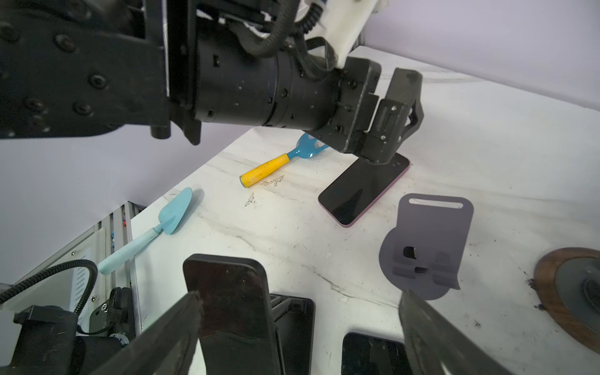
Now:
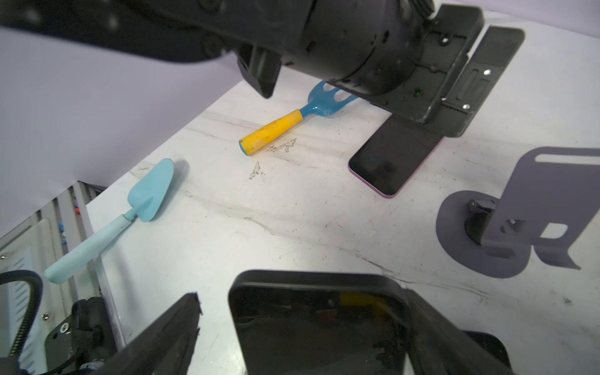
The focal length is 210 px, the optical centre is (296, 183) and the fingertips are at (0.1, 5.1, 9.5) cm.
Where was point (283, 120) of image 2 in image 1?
[273, 161]
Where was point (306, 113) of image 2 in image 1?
[292, 156]
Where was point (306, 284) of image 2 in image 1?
[219, 260]
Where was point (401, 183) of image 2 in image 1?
[356, 215]
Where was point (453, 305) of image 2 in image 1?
[382, 318]
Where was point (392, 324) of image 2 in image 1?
[259, 285]
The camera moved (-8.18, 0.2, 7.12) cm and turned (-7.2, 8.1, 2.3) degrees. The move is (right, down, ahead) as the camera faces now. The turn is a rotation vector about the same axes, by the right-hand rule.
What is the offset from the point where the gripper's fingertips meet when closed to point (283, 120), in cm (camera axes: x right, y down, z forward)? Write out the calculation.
In image 1: (273, 161)
Lens distortion: small
With the camera's turn undone = (273, 161) rotated by (7.2, -8.1, -2.3) degrees = (240, 134)
Shift in x = 240 - 283 = -43 px
Pixels from centre = 240 - 296 = -56 px
Depth = (focal length · move right - pixels from centre · move ahead) / shift = (210 · (-8.18) - (-56) · 7.12) / (-43) = (-1717.8 - (-398.72)) / (-43) = -1319.08 / (-43) = 30.7 cm
Right of the camera ≈ -1.9 cm
Down from the camera ≈ -8.6 cm
Offset = (right, down, depth) - fingertips = (-1.9, -8.6, 30.7) - (0.1, 5.1, 9.5) = (-2.0, -13.7, 21.2) cm
Between the fingers? no
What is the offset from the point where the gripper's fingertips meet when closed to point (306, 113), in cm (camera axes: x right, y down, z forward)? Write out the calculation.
In image 1: (292, 156)
Lens distortion: small
With the camera's turn undone = (292, 156) rotated by (7.2, -8.1, -2.3) degrees = (260, 129)
Shift in x = 260 - 306 = -46 px
Pixels from centre = 260 - 296 = -36 px
Depth = (focal length · move right - pixels from centre · move ahead) / shift = (210 · (-8.18) - (-36) · 7.12) / (-46) = (-1717.8 - (-256.32)) / (-46) = -1461.48 / (-46) = 31.8 cm
Right of the camera ≈ 1.5 cm
Down from the camera ≈ -9.8 cm
Offset = (right, down, depth) - fingertips = (1.5, -9.8, 31.8) - (0.1, 5.1, 9.5) = (1.4, -14.9, 22.3) cm
Between the fingers? no
